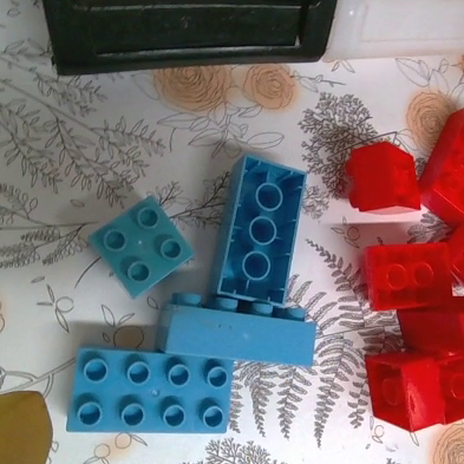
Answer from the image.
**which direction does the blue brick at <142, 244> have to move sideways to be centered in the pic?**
right

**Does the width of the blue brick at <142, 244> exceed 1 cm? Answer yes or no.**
Yes

